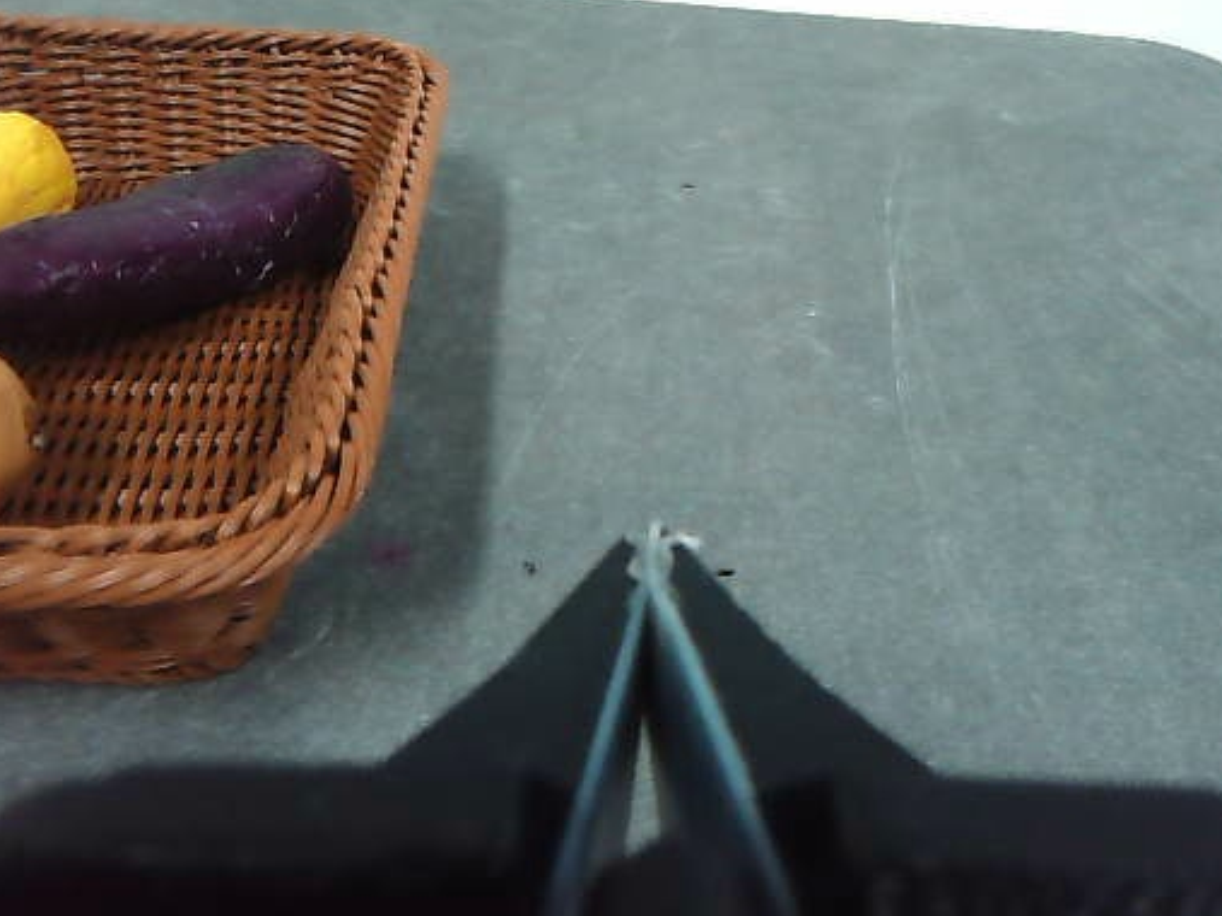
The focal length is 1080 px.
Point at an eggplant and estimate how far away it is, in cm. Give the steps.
Position in the image: (210, 235)
Edge pixels: (98, 205), (134, 325)
Size in the image = sqrt((134 - 98)**2 + (325 - 205)**2) = 125 px
True size ~ 3.5 cm
Depth = focal length * true size / size in the image = 1080 * 3.5 / 125 = 30.2 cm
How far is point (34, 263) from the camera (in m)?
0.287
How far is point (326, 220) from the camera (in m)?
0.366
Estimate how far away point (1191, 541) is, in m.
0.329
